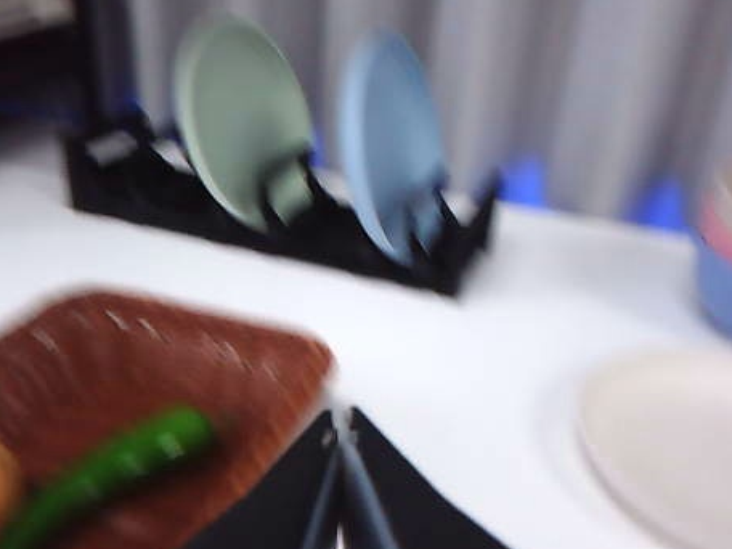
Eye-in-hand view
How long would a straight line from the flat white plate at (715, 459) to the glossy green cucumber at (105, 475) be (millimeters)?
Approximately 364 millimeters.

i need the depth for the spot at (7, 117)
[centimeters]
Depth: 97.4 centimeters.

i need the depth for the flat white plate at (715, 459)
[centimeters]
46.1 centimeters.

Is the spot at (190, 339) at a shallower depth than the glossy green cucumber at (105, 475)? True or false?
False.

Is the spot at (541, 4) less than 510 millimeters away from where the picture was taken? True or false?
False.

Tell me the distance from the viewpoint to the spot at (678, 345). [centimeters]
57.9 centimeters.

